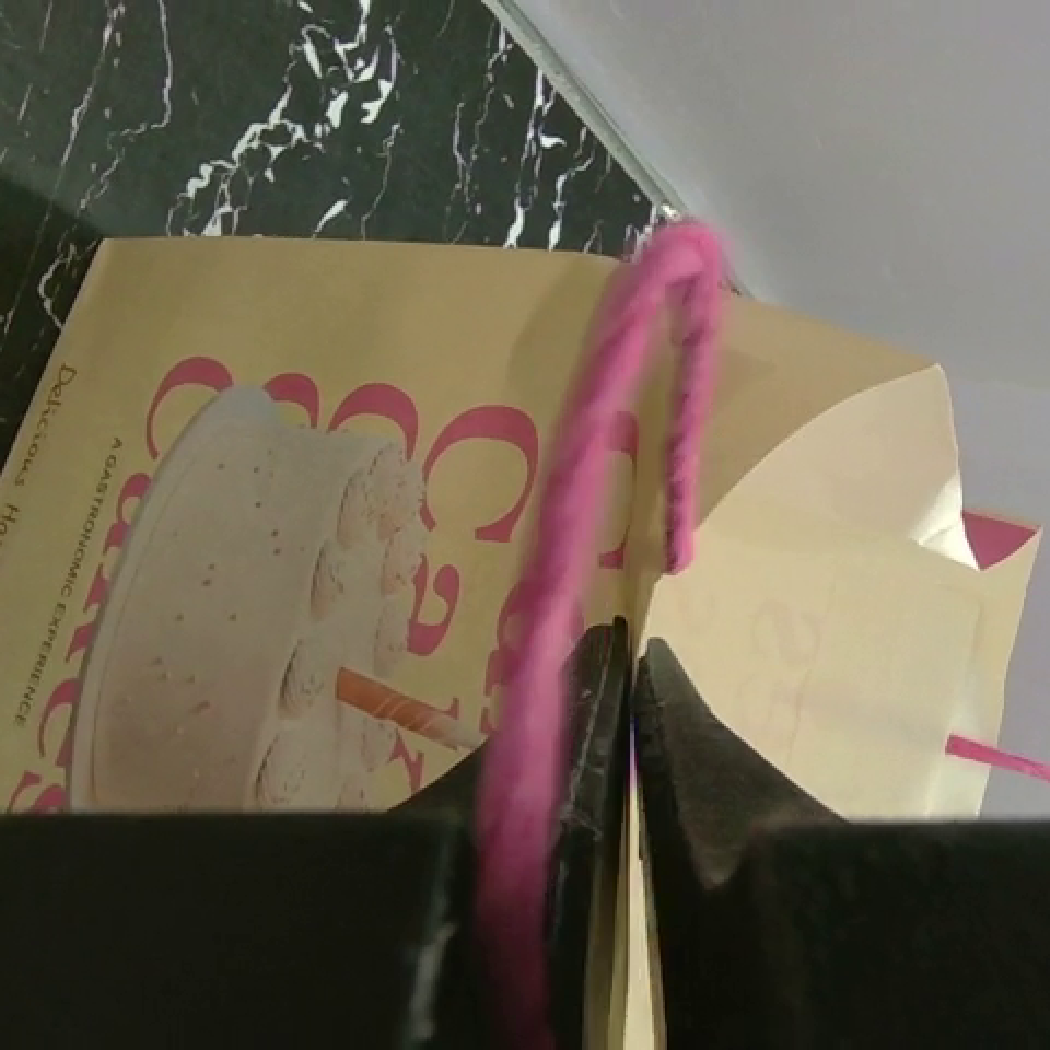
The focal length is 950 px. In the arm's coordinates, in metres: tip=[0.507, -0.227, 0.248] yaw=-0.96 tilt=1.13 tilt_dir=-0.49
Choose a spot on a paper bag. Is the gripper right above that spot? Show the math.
Paper bag: pixel (228, 628)
Where the gripper would land: (438, 597)
Offset right in the picture ≈ -0.007 m
Offset up in the picture ≈ -0.016 m
Picture right, in the arm's axes = (cos(yaw), sin(yaw)) = (cos(-0.96), sin(-0.96)) = (0.574, -0.819)
Picture up, in the arm's axes = (-sin(yaw), cos(yaw)) = (0.819, 0.574)
Move = offset right × picture right + offset up × picture up = -0.007 × (0.574, -0.819) + (-0.016) × (0.819, 0.574) = (-0.017, -0.003) m
Goal = tip + move = (0.507, -0.227) + (-0.017, -0.003) = (0.490, -0.230) m
Length of the move = √((-0.017)² + (-0.003)²) = 0.017 m
Lined up (within 0.02 m)? 0.017 < 0.02, so yes
